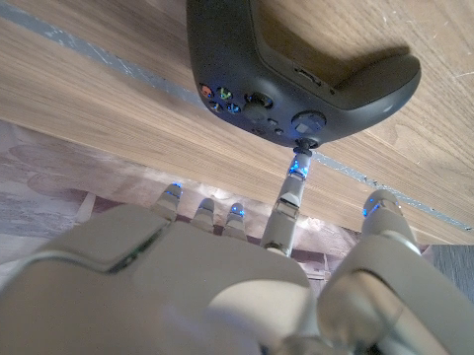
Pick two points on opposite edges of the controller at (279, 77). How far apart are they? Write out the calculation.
True size ≈ 13.4 cm
Edge pixels: (189, 46), (389, 115)
Size in pixels = √((389 - 189)² + (115 - 46)²) = 212 px
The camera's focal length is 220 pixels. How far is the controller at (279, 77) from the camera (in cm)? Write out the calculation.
Distance = focal length × true size / size in pixels = 220 × 13.4 / 212 = 13.9 cm
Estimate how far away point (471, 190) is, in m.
0.329
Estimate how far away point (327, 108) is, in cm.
14.4
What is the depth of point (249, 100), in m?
0.139
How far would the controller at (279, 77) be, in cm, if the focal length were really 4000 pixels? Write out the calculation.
Distance = focal length × true size / size in pixels = 4000 × 13.4 / 212 = 252.8 cm
